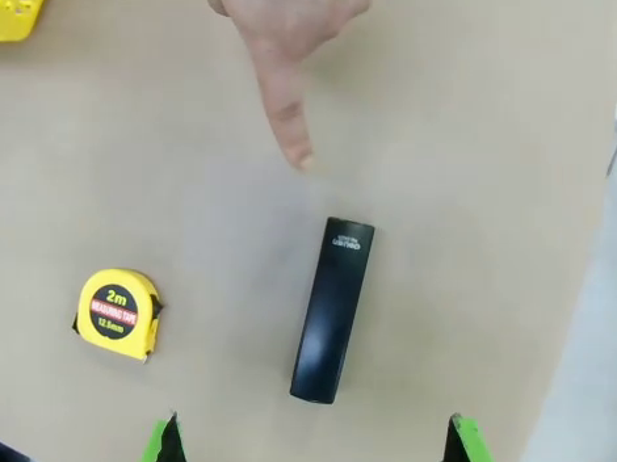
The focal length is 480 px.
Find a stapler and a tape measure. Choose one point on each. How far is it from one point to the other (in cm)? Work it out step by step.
Stapler: pixel (334, 309), depth ≈ 28.1 cm
Tape measure: pixel (116, 313), depth ≈ 31.4 cm
Difference across the image ≈ 15.0 cm
Depth difference = 31.4 - 28.1 = 3.3 cm
Straight-line distance = sqrt(difference across the image^2 + depth difference^2) = sqrt(15.0^2 + 3.3^2) = 15.4 cm
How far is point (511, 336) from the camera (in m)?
0.317
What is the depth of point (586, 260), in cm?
30.8
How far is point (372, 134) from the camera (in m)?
0.312
